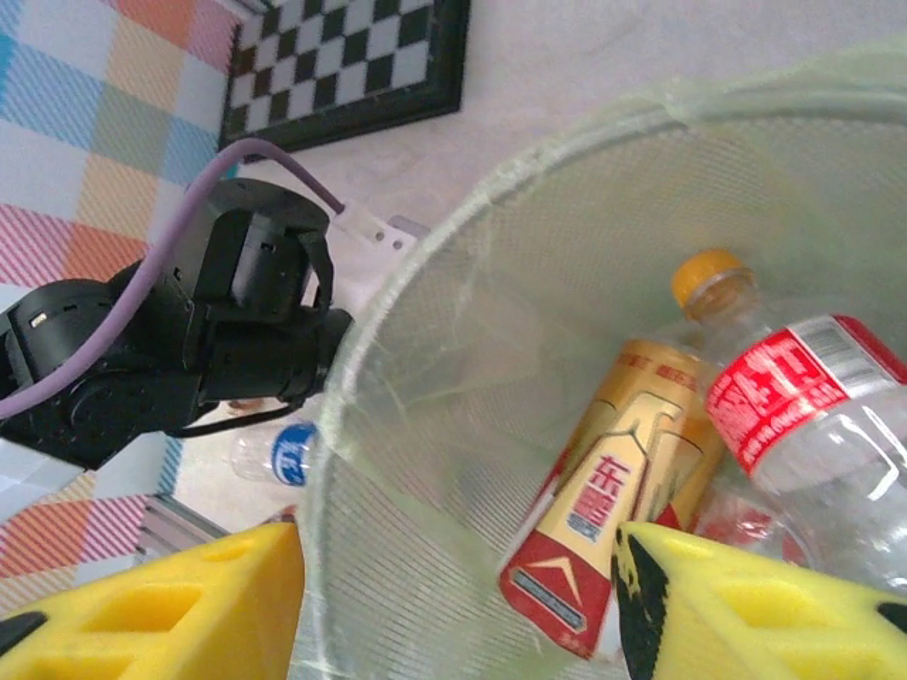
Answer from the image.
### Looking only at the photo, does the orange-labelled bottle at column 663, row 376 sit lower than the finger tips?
no

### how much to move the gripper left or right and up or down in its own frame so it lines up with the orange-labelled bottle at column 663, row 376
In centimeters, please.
right by 9.3 and down by 4.8

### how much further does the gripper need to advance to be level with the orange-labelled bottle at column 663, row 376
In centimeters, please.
14.4

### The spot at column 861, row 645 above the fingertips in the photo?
no

